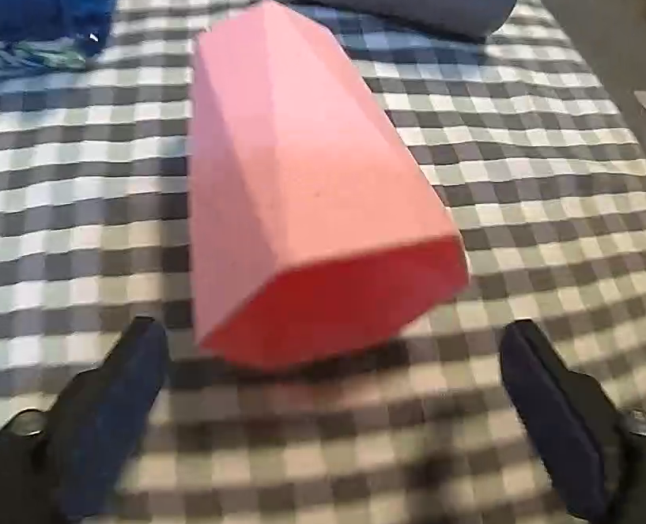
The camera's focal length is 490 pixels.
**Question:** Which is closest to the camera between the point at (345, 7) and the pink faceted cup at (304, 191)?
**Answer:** The pink faceted cup at (304, 191).

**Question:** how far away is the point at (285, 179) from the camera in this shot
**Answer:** Roughly 96 millimetres.

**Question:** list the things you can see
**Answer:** A pink faceted hollow object, a checkered cloth, two dark gripper fingers, a shiny blue item and a dark grey-blue object.

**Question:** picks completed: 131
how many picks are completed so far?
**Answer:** 131 picks are completed.

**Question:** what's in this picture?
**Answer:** A pink faceted object with an open end lies on a checkered cloth between two dark gripper fingers, with parts of other items at the top edge.

